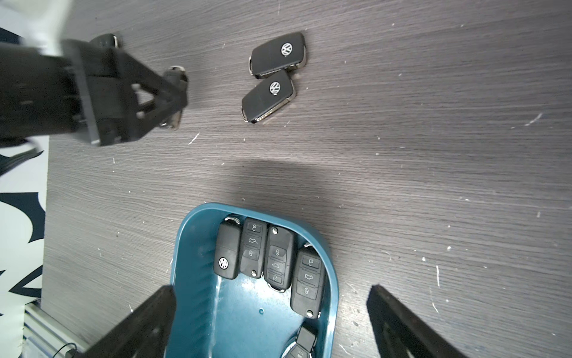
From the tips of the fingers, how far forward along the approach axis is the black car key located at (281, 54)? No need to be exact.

Approx. 19 cm

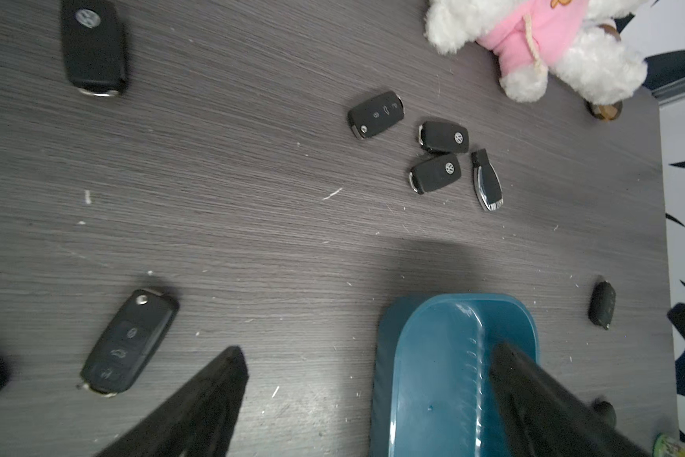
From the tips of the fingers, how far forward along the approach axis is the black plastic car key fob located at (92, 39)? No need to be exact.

Approx. 17 cm

